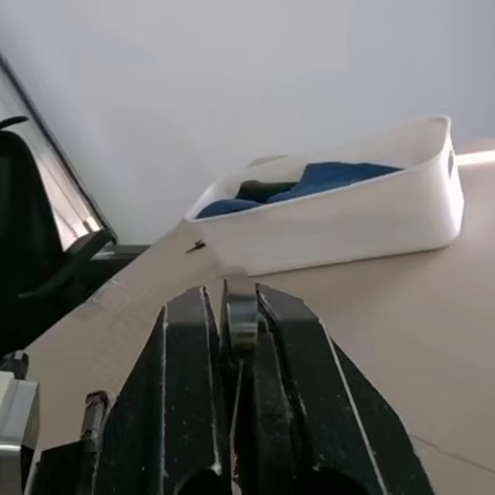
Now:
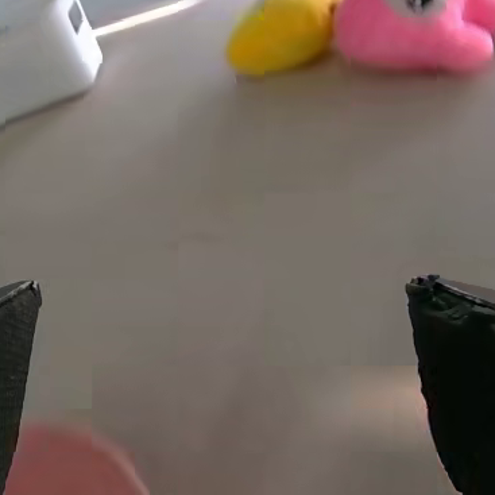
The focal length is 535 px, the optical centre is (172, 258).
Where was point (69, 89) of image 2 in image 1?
[432, 243]
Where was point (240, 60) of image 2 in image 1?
out of view
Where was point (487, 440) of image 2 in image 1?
on the gripper
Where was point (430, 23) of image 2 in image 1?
out of view
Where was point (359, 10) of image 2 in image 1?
out of view
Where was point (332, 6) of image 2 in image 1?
out of view
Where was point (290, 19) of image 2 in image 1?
out of view
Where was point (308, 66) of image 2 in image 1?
out of view
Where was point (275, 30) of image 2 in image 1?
out of view
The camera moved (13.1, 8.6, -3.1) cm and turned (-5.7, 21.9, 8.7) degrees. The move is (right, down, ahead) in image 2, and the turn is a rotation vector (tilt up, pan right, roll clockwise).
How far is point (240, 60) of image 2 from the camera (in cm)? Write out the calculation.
In image 1: out of view, so can't triangulate
Depth ~ 38.0 cm
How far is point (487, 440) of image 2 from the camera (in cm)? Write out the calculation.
In image 1: it moves with the camera, so can't triangulate
Depth ~ 7.2 cm
